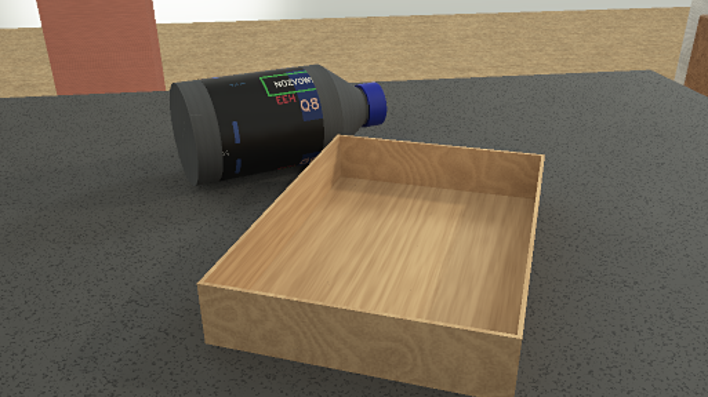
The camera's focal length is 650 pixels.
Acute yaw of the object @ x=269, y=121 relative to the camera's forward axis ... 63 degrees
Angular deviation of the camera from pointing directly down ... 64 degrees
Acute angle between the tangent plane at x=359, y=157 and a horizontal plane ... 90 degrees
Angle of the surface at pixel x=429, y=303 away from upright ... 90 degrees
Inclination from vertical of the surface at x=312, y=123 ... 9 degrees
